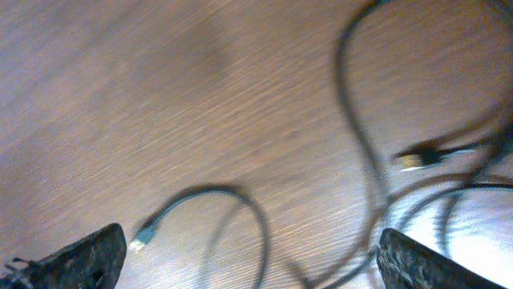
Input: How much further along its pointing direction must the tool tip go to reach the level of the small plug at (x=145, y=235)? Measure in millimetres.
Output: 142
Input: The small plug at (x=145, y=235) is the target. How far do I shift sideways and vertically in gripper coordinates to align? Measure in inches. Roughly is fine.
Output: 5 left, 5 down
